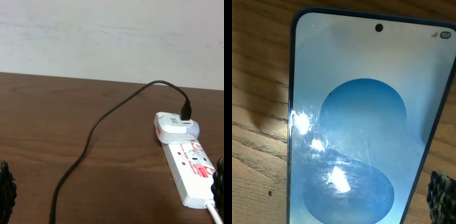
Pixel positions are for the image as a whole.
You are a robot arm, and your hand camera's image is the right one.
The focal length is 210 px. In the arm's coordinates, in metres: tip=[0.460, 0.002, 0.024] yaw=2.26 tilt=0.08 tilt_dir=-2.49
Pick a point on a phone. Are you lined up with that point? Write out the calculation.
Phone: at (371, 123)
Where the gripper would land: (328, 156)
Offset right in the picture ≈ 0.021 m
Offset up in the picture ≈ 0.020 m
Picture right, in the arm's axes = (cos(yaw), sin(yaw)) = (cos(2.26), sin(2.26)) = (-0.636, 0.772)
Picture up, in the arm's axes = (-sin(yaw), cos(yaw)) = (-0.772, -0.636)
Move = offset right × picture right + offset up × picture up = 0.021 × (-0.636, 0.772) + 0.020 × (-0.772, -0.636) = (-0.029, 0.003) m
Target = tip + move = (0.460, 0.002) + (-0.029, 0.003) = (0.431, 0.005) m
Length of the move = √((-0.029)² + 0.003²) = 0.029 m
Lined up (within 0.02 m)? 0.029 ≥ 0.02, so no
